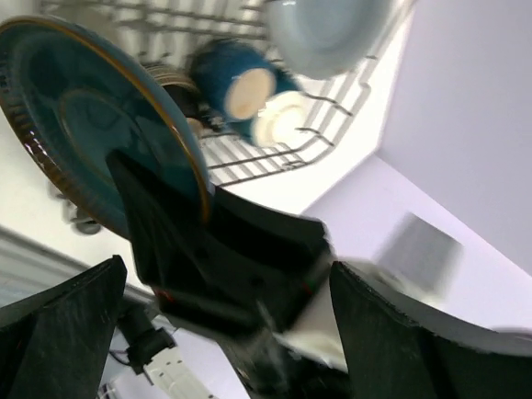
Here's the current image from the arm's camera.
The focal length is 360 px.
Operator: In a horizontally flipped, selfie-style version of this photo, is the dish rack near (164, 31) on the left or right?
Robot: right
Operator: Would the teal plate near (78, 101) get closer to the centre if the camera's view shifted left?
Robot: yes
